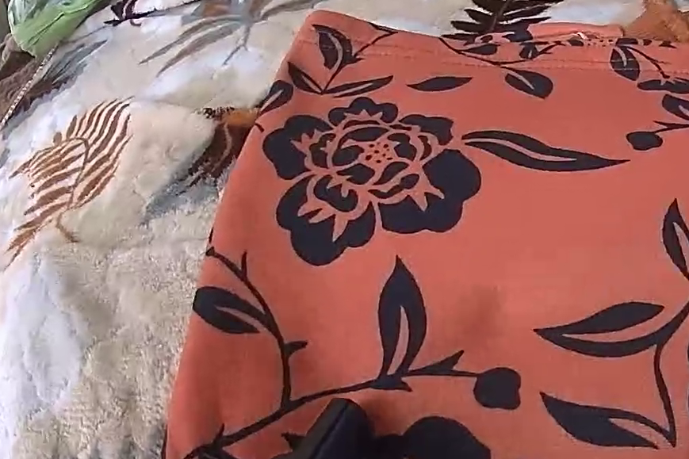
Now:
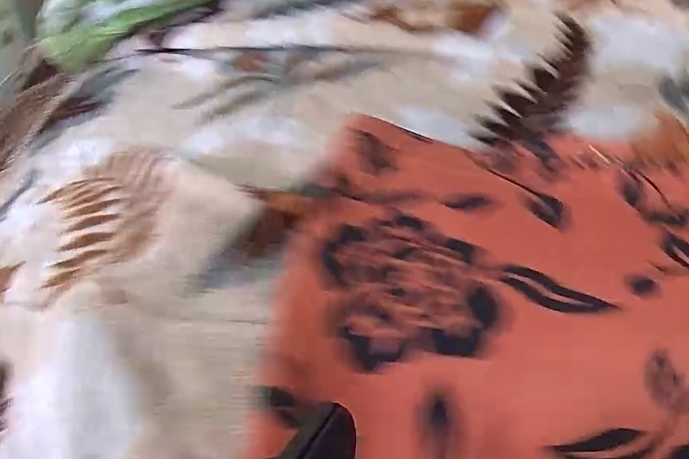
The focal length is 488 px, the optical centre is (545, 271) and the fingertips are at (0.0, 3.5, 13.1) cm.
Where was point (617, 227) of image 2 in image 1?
[610, 93]
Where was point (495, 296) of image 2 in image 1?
[475, 165]
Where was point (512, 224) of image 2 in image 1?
[491, 98]
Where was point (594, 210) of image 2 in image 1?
[582, 81]
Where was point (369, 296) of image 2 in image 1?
[330, 180]
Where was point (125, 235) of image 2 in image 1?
[84, 183]
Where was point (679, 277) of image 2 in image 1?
[688, 132]
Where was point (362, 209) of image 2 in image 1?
[320, 101]
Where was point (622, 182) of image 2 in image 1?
[612, 56]
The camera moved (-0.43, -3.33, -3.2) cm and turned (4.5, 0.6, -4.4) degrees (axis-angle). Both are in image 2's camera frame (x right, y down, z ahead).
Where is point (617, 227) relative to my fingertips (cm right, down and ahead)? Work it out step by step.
Same point in image 1: (610, 93)
Lens distortion: too large to triangulate
Estimated depth ≈ 22.0 cm
Right of the camera = (x - centre x) × depth / focal length = (617 - 545) × 22.0 / 488 = 3.2 cm
Down from the camera = (y - centre y) × depth / focal length = (227 - 271) × 22.0 / 488 = -2.0 cm
Offset = (right, down, depth) - fingertips = (3.2, -2.0, 22.0) - (0.0, 3.5, 13.1) = (3.2, -5.5, 8.9) cm
Would closing now pinch that exact spot? no
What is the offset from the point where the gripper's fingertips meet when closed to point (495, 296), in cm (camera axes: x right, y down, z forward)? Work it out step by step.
Same point in image 1: (475, 165)
Lens distortion: small
Without the rotation = (475, 165) rotated by (-4.5, -0.6, 4.4) degrees = (478, 199)
Shift in y = 199 - 296 = -97 px
Pixels from centre = 199 - 271 = -72 px
Depth = (focal length × move down - pixels from centre × move ahead) / shift = (488 × (-3.33) - (-72) × (-3.2)) / (-97) = (-1625.04 - 230.4) / (-97) = -1855.44 / (-97) = 19.1 cm
Right of the camera = (x - centre x) × depth / focal length = (495 - 545) × 19.1 / 488 = -2.0 cm
Down from the camera = (y - centre y) × depth / focal length = (296 - 271) × 19.1 / 488 = 1.0 cm
Offset = (right, down, depth) - fingertips = (-2.0, 1.0, 19.1) - (0.0, 3.5, 13.1) = (-2.0, -2.5, 6.0) cm
Would closing now pinch that exact spot? no
